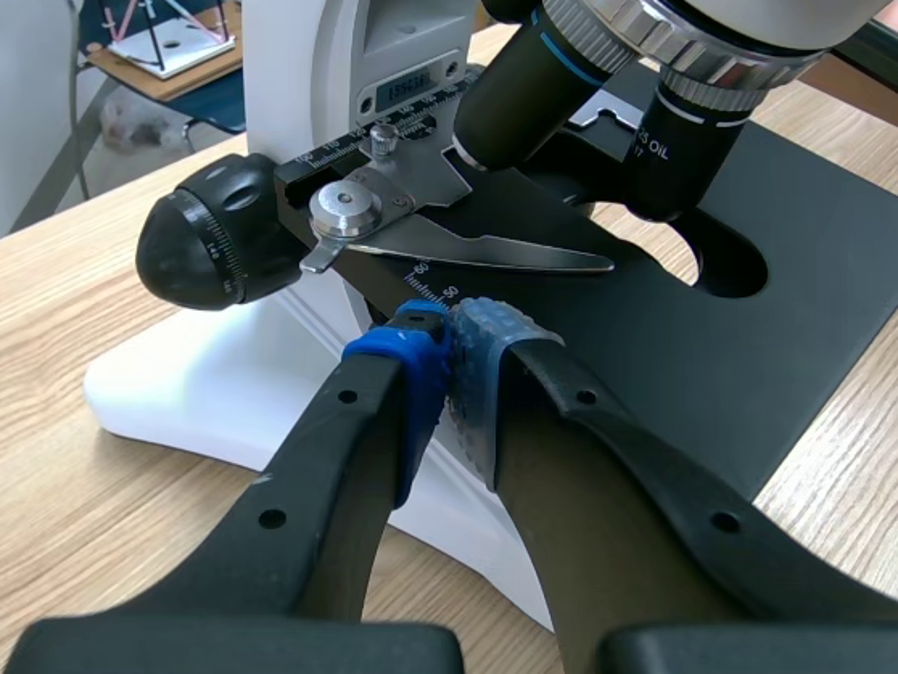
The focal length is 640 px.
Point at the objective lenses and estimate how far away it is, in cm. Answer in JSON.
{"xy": [551, 68], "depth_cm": 13.1}
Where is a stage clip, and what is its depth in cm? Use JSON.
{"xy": [473, 245], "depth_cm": 15.8}
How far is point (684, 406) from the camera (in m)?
0.13
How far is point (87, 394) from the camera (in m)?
0.30
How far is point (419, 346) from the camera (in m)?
0.11
